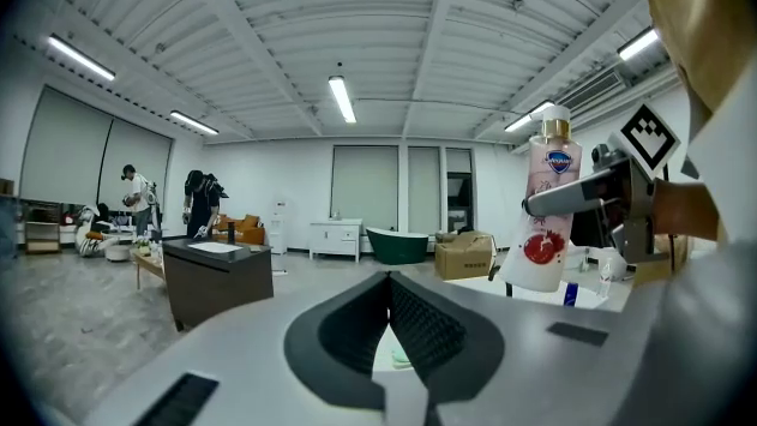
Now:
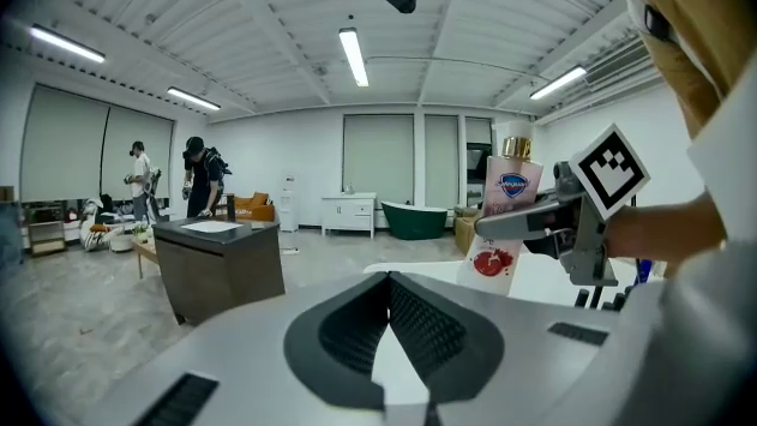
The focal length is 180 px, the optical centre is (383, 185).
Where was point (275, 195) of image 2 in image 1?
[266, 218]
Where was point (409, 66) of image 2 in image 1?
[393, 105]
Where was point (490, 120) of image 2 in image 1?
[469, 151]
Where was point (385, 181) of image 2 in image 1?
[370, 209]
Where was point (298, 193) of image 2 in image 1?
[288, 218]
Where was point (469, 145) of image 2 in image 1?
[450, 174]
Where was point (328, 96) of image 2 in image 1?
[319, 128]
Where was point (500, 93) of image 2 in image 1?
[478, 126]
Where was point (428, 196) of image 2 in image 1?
[411, 222]
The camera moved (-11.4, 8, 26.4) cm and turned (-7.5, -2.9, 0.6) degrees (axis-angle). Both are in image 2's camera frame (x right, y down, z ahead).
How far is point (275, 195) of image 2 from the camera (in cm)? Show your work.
In image 1: (266, 218)
Lens distortion: too large to triangulate
Depth by eye ≈ 371.4 cm
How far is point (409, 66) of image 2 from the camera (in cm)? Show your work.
In image 1: (393, 105)
Lens distortion: too large to triangulate
Depth by eye ≈ 251.5 cm
